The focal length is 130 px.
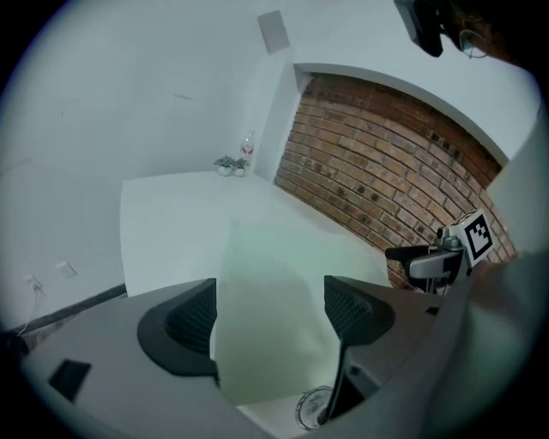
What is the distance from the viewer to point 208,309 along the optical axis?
0.07 metres

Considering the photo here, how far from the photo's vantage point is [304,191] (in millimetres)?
775

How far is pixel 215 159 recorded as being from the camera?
626 mm

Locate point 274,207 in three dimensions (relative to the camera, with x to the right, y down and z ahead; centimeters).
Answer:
(0.1, -3.2, 44.5)

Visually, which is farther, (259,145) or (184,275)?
(259,145)

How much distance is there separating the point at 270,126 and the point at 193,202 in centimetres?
57.7

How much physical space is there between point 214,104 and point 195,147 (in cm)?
22.6

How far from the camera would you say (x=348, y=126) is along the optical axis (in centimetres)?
52.7

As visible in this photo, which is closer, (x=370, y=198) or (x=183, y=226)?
(x=183, y=226)

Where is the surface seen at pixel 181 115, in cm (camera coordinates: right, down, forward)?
(-39.1, -42.8, 38.7)

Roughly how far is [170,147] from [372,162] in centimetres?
93.1

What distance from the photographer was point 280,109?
0.59 meters

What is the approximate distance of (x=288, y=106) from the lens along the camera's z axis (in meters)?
0.62

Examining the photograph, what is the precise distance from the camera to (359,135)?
0.51 metres

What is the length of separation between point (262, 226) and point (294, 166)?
0.57 metres

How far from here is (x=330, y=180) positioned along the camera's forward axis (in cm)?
66.5

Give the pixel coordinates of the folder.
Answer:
(266, 283)

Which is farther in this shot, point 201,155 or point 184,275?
point 201,155
